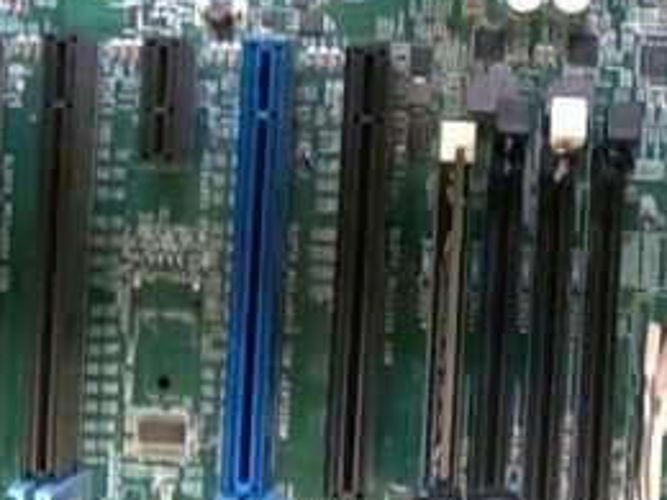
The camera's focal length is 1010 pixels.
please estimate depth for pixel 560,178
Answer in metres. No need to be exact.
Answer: Somewhere near 0.20 m.
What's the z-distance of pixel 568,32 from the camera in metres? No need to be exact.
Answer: The depth is 0.20 m.
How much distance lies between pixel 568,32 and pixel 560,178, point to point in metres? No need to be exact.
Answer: Estimated: 0.03 m.
